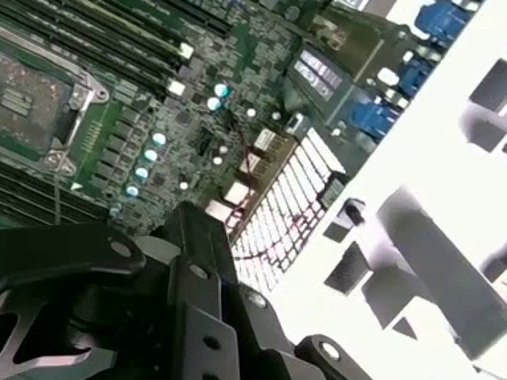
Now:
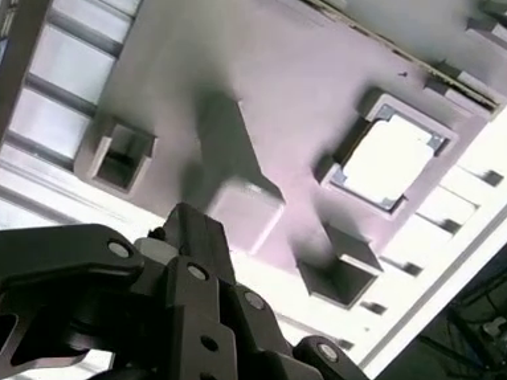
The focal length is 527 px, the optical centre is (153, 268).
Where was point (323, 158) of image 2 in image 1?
[492, 263]
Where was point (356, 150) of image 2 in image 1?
out of view
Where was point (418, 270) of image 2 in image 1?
out of view
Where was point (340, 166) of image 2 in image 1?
out of view
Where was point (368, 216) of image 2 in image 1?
out of view
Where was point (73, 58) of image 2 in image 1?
hidden
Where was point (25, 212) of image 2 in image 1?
hidden
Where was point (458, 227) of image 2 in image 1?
out of view
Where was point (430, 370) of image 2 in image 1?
out of view
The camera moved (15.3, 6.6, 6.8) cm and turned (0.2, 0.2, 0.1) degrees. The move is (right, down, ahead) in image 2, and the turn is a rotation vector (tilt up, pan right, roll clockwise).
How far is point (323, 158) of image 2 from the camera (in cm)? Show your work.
In image 1: (492, 263)
Lens distortion: too large to triangulate
Estimated depth ≈ 33.3 cm
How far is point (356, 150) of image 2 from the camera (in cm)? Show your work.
In image 1: out of view, so can't triangulate
Estimated depth ≈ 31.4 cm
